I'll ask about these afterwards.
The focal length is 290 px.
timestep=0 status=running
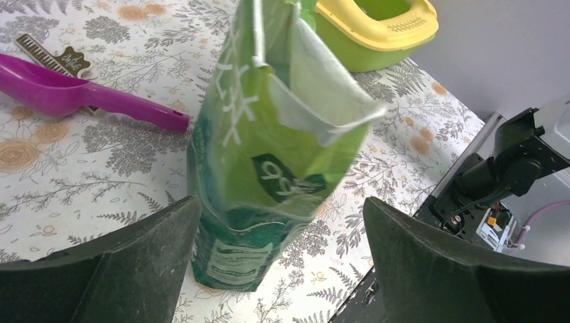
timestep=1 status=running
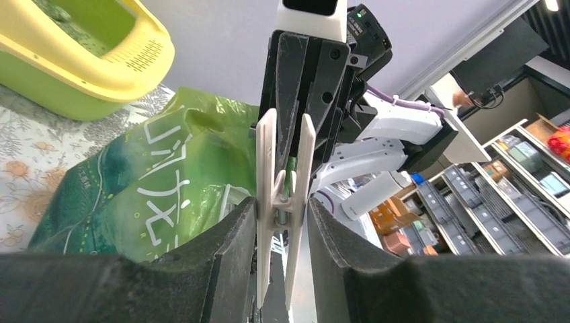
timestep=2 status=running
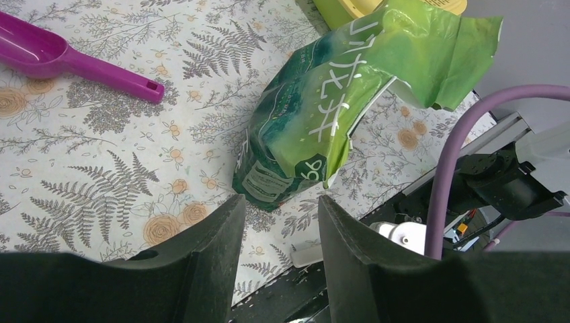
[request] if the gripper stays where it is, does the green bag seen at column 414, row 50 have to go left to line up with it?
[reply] Yes
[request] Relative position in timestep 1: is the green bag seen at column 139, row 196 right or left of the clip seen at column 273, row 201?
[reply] left
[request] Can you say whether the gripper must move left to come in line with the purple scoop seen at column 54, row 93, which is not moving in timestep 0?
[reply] Yes
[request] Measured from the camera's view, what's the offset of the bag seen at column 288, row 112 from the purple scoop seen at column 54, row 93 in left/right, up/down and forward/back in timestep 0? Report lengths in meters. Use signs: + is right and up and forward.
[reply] (+0.237, -0.050, -0.168)
